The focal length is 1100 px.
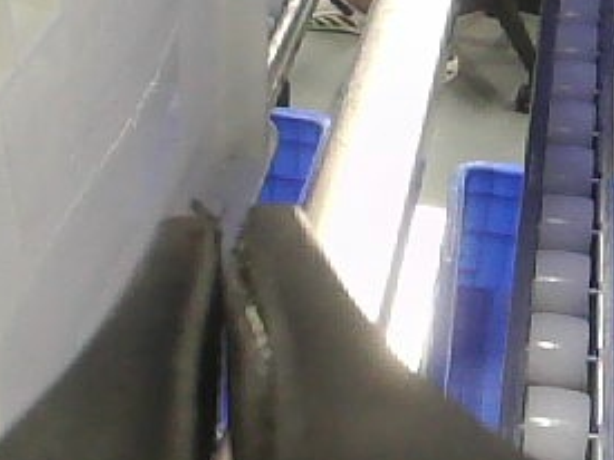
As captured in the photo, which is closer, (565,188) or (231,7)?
(231,7)

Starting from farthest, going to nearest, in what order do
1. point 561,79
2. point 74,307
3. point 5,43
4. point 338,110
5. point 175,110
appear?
point 561,79 → point 338,110 → point 175,110 → point 74,307 → point 5,43

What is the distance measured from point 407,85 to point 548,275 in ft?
0.324

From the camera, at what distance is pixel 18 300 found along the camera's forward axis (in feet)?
0.787

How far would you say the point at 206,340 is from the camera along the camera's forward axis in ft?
0.324

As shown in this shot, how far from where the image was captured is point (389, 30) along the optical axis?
48.1 centimetres

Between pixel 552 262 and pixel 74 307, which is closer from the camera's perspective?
pixel 74 307

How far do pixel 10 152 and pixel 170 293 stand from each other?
130 mm

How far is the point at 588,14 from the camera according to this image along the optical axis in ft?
1.974

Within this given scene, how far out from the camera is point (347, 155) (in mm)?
403

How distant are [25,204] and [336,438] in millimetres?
174

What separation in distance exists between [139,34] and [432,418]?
233mm

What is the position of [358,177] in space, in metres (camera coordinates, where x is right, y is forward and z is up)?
(0.018, 0.393, 0.019)

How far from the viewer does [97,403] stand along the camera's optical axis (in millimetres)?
83

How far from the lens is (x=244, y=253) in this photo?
11.3 centimetres

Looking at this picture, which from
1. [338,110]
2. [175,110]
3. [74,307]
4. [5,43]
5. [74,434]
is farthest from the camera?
[338,110]

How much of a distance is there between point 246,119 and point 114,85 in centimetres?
17.4

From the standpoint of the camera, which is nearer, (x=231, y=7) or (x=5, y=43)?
(x=5, y=43)

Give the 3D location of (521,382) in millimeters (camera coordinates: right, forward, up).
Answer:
(81, 415, -58)

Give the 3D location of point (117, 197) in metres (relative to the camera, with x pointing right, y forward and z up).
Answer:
(-0.052, 0.308, 0.009)

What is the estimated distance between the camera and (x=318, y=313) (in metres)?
0.095

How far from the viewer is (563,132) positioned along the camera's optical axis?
52.2cm

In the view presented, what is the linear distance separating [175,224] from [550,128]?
42.7cm
